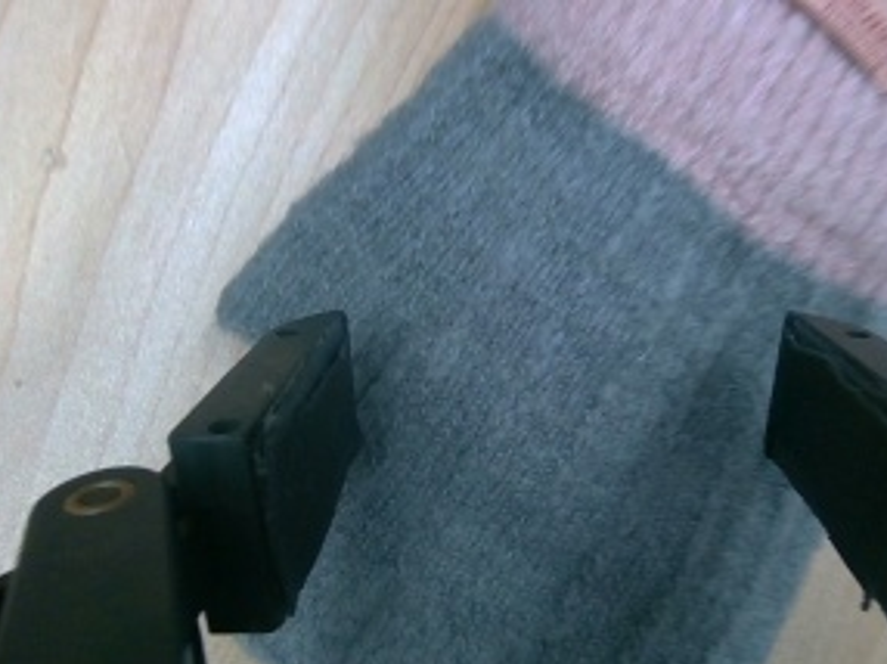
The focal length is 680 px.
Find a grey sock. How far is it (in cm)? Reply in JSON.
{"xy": [547, 597], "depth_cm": 11.0}
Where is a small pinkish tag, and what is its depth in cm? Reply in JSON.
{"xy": [863, 35], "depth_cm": 13.1}
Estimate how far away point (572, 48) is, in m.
0.127
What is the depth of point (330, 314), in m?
0.100
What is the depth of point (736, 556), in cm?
12.4
